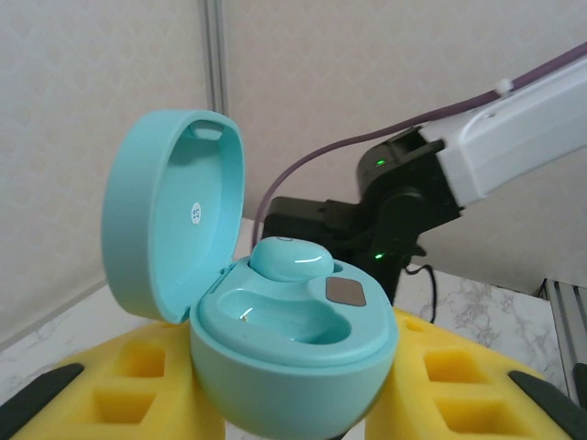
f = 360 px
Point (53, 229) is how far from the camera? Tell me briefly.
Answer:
Relative to the camera, point (53, 229) sits at a depth of 559mm.
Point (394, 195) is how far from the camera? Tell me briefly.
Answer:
Relative to the camera, point (394, 195) sits at a depth of 243mm.
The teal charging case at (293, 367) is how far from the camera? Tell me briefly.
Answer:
Relative to the camera, the teal charging case at (293, 367) sits at a depth of 52mm.
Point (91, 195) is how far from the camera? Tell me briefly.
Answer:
Relative to the camera, point (91, 195) sits at a depth of 604mm.
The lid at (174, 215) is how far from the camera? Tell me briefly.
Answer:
Relative to the camera, the lid at (174, 215) sits at a depth of 75mm.
